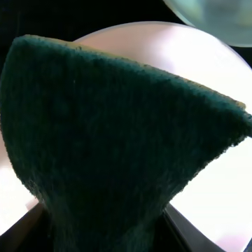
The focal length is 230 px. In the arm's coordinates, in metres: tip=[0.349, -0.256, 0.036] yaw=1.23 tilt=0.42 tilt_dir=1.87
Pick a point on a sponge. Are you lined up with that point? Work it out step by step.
Sponge: pixel (110, 140)
Spot straight below the gripper: (79, 172)
Gap right in the image: about -0.008 m, after correcting for the viewing angle (in raw pixels, the point is right of the landing spot)
Gap up in the image: about 0.037 m
Image right, in the arm's axes = (cos(yaw), sin(yaw)) = (cos(1.23), sin(1.23)) = (0.334, 0.942)
Image up, in the arm's axes = (-sin(yaw), cos(yaw)) = (-0.942, 0.334)
Move = gap right * image right + gap up * image up = -0.008 * (0.334, 0.942) + 0.037 * (-0.942, 0.334) = (-0.038, 0.005) m
New position = tip + move = (0.349, -0.256) + (-0.038, 0.005) = (0.311, -0.251) m
Length of the move = sqrt((-0.038)^2 + 0.005^2) = 0.038 m
Lined up (within 0.02 m)? 0.038 >= 0.02, so no
